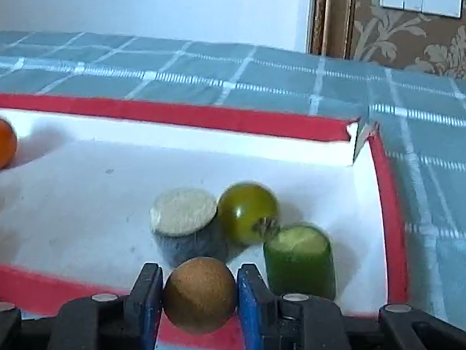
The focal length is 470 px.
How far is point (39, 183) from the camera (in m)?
0.302
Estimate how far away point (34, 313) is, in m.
0.200
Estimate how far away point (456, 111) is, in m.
0.452
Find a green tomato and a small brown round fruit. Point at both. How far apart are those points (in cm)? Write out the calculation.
Green tomato: at (246, 208), depth ≈ 23.8 cm
Small brown round fruit: at (201, 293), depth ≈ 12.2 cm
Offset in the image plane ≈ 2.6 cm
Depth offset = 23.8 - 12.2 = 11.6 cm
Total distance = √(offset in the image plane² + depth offset²) = √(2.6² + 11.6²) = 11.9 cm
